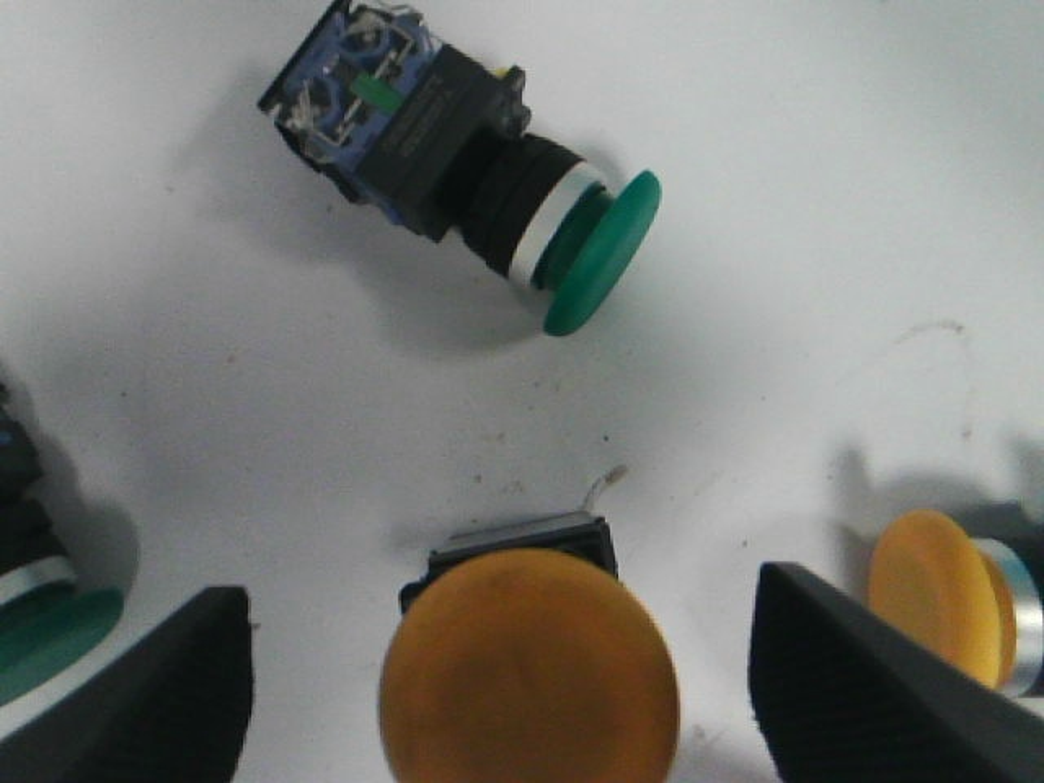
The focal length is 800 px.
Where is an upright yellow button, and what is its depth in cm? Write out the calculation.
Pixel: (526, 672)
Edge pixels: (384, 666), (674, 666)
Size in the image = 674 − 384 = 290 px
True size ≈ 3.9 cm
Distance from the camera = focal length × true size / size in the image = 800 × 3.9 / 290 = 10.8 cm
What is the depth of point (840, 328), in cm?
18.4
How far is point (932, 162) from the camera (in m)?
0.185
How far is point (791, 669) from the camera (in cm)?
9.5
